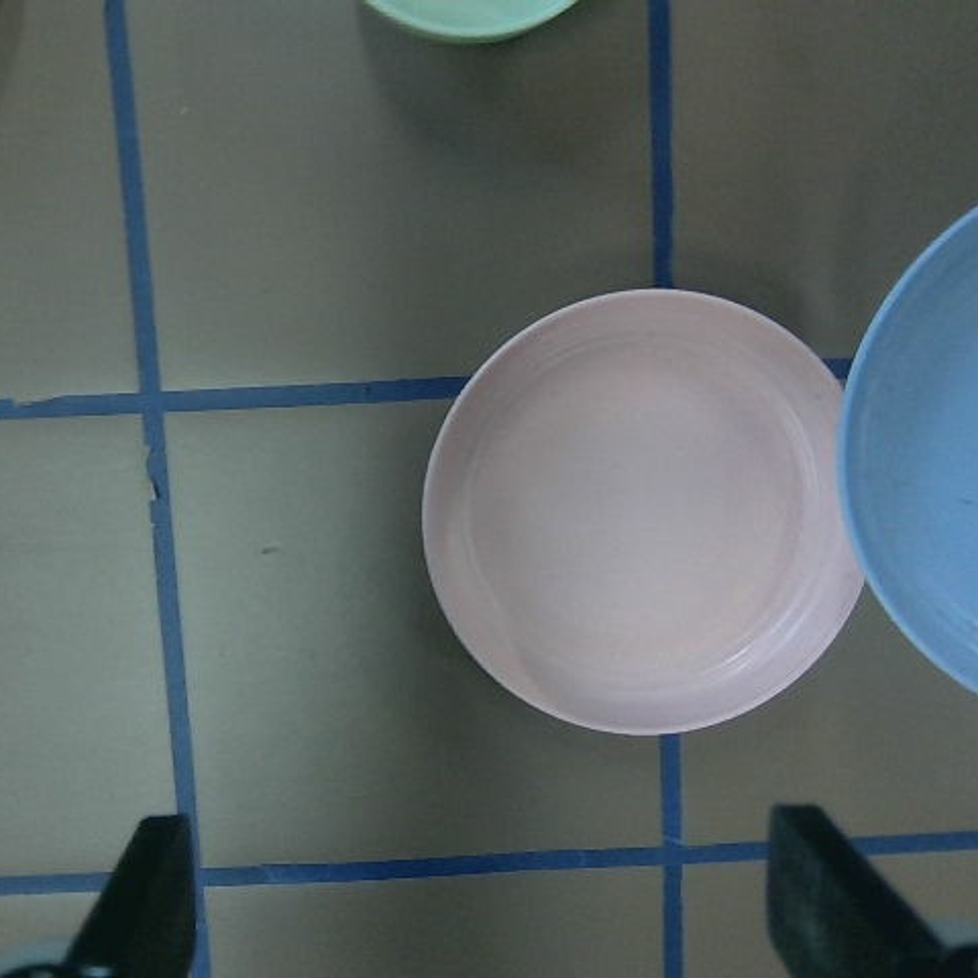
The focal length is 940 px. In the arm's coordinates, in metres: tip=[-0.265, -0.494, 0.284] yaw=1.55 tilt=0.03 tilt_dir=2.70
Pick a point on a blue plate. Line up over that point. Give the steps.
Blue plate: at (946, 402)
Where the gripper would land: (423, 561)
Error right in the picture ≈ 0.224 m
Error up in the picture ≈ 0.071 m
Picture right, in the arm's axes = (cos(yaw), sin(yaw)) = (cos(1.55), sin(1.55)) = (0.021, 1.000)
Picture up, in the arm's axes = (-sin(yaw), cos(yaw)) = (-1.000, 0.021)
Move = error right × picture right + error up × picture up = 0.224 × (0.021, 1.000) + 0.071 × (-1.000, 0.021) = (-0.066, 0.225) m
Target = tip + move = (-0.265, -0.494) + (-0.066, 0.225) = (-0.331, -0.269) m
Length of the move = √((-0.066)² + 0.225²) = 0.234 m
Lined up already (within 0.02 m)? 0.234 ≥ 0.02, so no
